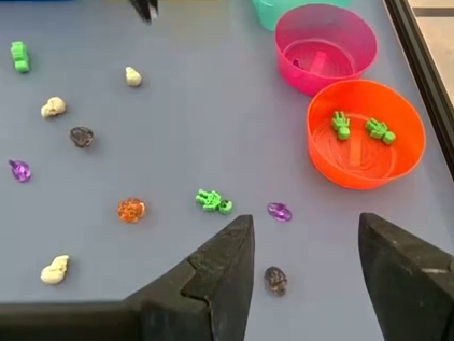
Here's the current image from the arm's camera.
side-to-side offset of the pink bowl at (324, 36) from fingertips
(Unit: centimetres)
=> 5.4 centimetres to the right.
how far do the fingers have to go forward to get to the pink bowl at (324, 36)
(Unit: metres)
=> 0.377 metres.
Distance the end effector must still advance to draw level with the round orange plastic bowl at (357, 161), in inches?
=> 10.0 inches.
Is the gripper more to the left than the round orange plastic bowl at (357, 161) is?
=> Yes.
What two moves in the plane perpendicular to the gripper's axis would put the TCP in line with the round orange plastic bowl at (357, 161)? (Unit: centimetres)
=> 7.9 centimetres to the right; 6.1 centimetres down.
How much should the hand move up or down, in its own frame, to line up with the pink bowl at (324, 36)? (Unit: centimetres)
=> 6.6 centimetres up.
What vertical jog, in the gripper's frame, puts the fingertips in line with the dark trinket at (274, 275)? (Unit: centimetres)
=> 13.0 centimetres down.
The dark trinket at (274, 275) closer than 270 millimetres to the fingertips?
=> Yes.
